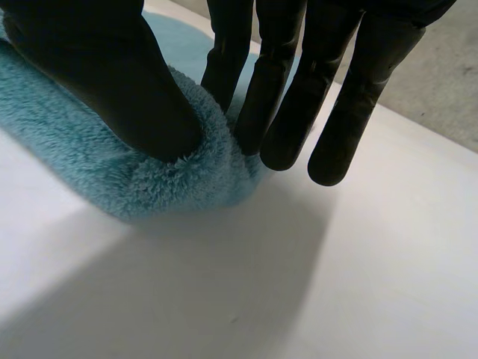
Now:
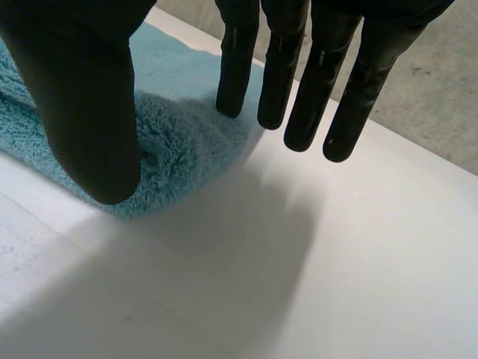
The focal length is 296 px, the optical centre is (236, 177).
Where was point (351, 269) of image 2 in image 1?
[428, 278]
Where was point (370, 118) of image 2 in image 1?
[414, 121]
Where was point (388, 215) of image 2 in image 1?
[453, 223]
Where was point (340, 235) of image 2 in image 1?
[411, 242]
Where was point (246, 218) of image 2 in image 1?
[321, 224]
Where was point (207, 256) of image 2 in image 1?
[294, 260]
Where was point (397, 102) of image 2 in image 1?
[445, 104]
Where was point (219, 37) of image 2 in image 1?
[258, 41]
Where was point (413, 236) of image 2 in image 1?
out of view
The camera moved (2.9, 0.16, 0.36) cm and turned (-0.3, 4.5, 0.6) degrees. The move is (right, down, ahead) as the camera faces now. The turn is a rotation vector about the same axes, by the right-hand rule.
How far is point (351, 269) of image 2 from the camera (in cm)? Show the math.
Same point in image 1: (428, 278)
Lens distortion: small
Without the rotation = (428, 278) rotated by (0.3, -4.5, -0.6) degrees = (397, 270)
Disparity in x = 397 - 351 = 46 px
Pixels from centre = 397 - 236 = 161 px
Depth = (focal length * move right - pixels from centre * move ahead) / disparity = (296 * 2.9 - 161 * 0.36) / 46 = (858.4 - 57.96) / 46 = 800.44 / 46 = 17.4 cm
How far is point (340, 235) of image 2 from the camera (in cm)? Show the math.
Same point in image 1: (411, 242)
Lens distortion: small
Without the rotation = (411, 242) rotated by (0.3, -4.5, -0.6) degrees = (381, 236)
Disparity in x = 381 - 340 = 41 px
Pixels from centre = 381 - 236 = 145 px
Depth = (focal length * move right - pixels from centre * move ahead) / disparity = (296 * 2.9 - 145 * 0.36) / 41 = (858.4 - 52.2) / 41 = 806.2 / 41 = 19.7 cm
